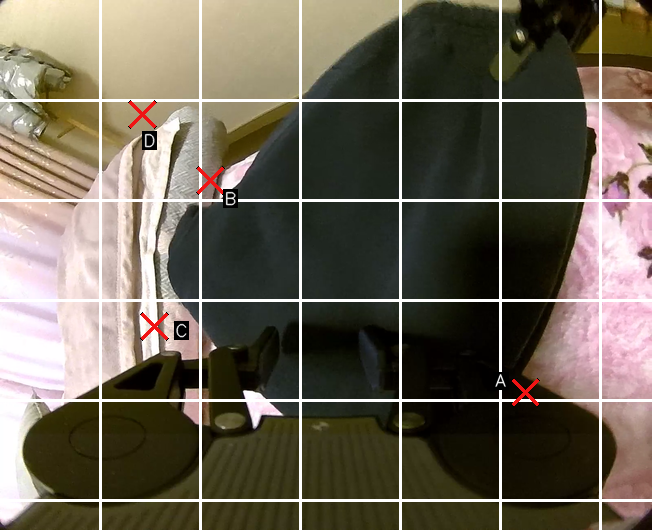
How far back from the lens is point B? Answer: It's roughly 45.3cm from the lens.
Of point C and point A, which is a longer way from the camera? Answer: Farther: point C
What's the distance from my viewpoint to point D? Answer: About 108.0cm from the camera.
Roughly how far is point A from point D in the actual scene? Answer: approx 156.9cm
